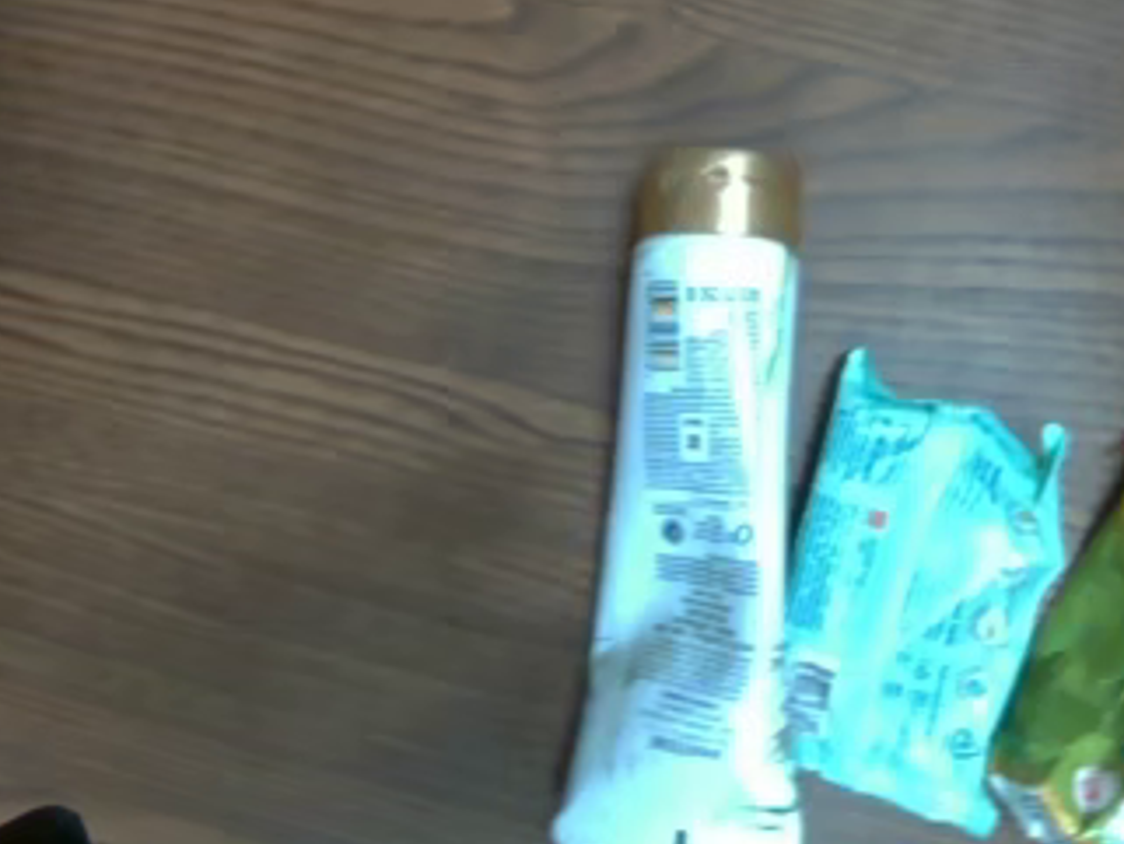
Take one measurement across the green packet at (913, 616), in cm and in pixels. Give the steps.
Actual size ≈ 12.1 cm
Edge pixels: (867, 792), (969, 406)
Size in the image = √((969 − 867)² + (792 − 406)²) = 399 px
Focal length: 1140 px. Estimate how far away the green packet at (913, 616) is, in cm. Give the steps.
Depth = focal length × actual size ÷ size in the image = 1140 × 12.1 ÷ 399 = 34.6 cm
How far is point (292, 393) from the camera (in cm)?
36.8
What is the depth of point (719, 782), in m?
0.33
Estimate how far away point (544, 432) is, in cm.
36.7
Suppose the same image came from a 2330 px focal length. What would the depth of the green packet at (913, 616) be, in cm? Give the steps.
Depth = focal length × actual size ÷ size in the image = 2330 × 12.1 ÷ 399 = 70.7 cm
